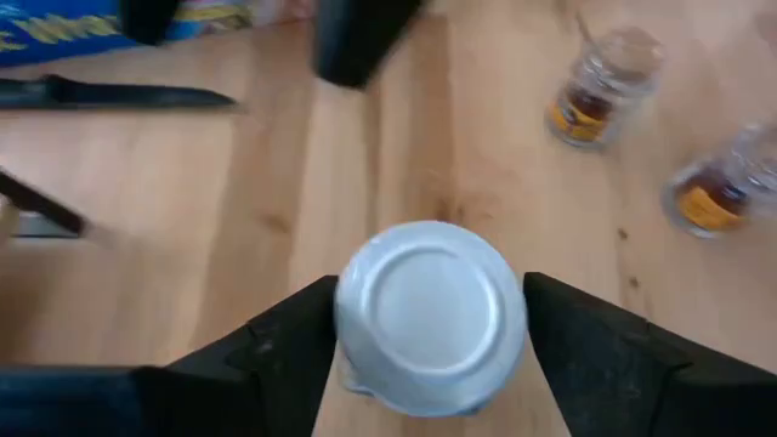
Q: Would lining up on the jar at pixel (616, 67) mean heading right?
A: Yes
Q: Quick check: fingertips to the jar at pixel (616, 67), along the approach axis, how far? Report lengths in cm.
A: 11.1
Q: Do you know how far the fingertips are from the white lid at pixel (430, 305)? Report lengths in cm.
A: 2.0
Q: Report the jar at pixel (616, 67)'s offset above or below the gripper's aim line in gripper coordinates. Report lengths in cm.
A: up 6.1
